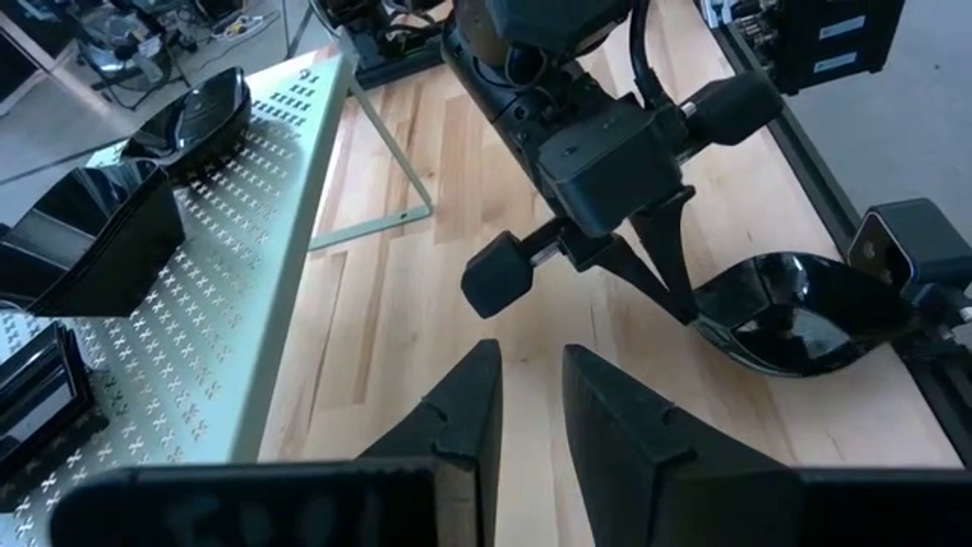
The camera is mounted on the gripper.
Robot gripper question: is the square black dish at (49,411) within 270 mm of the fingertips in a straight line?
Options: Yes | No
Yes
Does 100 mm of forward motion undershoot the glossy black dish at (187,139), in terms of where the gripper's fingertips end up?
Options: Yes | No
Yes
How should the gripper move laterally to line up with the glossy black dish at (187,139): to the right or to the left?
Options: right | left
left
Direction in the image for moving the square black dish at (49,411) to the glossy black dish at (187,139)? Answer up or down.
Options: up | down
up
